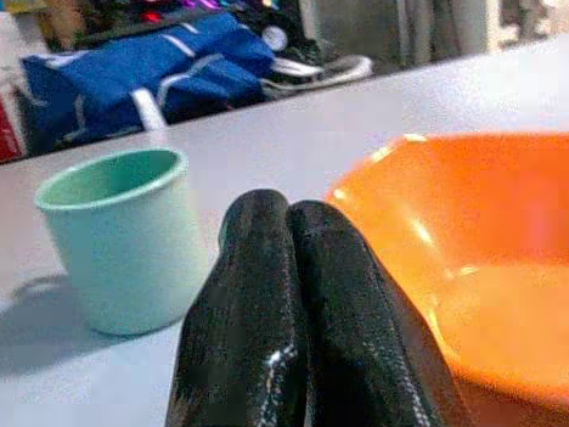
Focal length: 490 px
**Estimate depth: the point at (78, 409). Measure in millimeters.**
216 mm.

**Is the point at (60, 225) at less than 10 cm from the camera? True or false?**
False

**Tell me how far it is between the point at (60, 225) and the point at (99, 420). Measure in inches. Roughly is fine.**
They're about 4 in apart.

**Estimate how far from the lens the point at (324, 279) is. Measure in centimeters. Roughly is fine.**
Estimated at 7 cm.

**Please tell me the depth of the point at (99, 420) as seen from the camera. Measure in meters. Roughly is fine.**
Roughly 0.21 m from the viewpoint.

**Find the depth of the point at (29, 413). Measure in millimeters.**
Approximately 218 mm.

